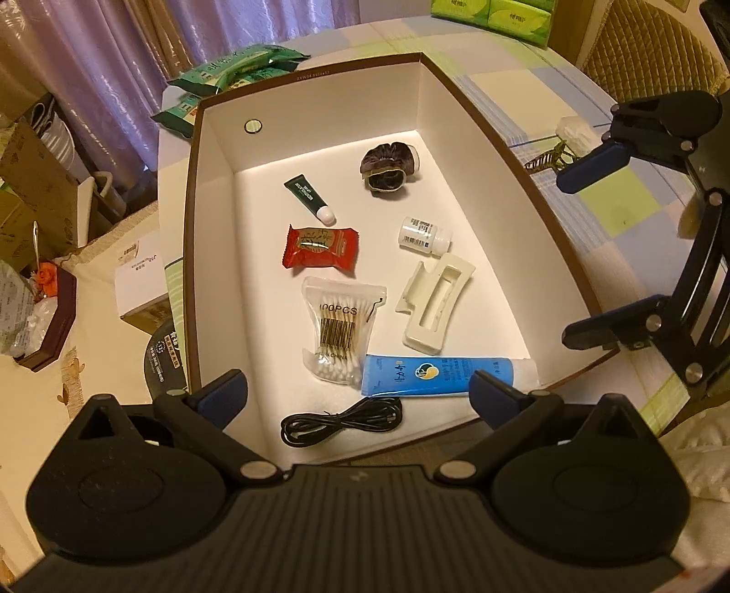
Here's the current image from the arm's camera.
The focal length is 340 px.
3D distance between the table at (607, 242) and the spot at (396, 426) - 315 millimetres
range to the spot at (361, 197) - 354 millimetres
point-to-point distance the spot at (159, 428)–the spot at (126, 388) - 642 millimetres
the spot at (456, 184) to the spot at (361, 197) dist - 102 millimetres
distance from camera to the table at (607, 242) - 318 millimetres
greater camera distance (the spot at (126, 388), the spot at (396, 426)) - The spot at (126, 388)
